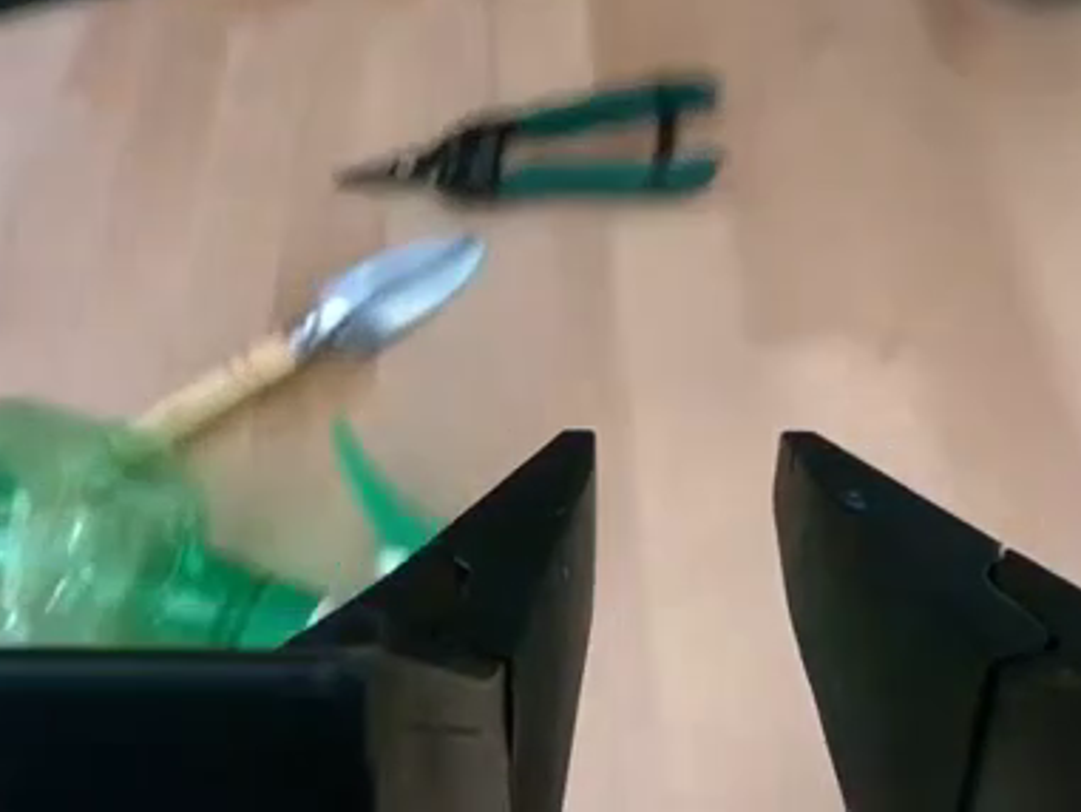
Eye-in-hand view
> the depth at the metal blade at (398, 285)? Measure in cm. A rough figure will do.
36
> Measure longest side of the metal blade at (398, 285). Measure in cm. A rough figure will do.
8
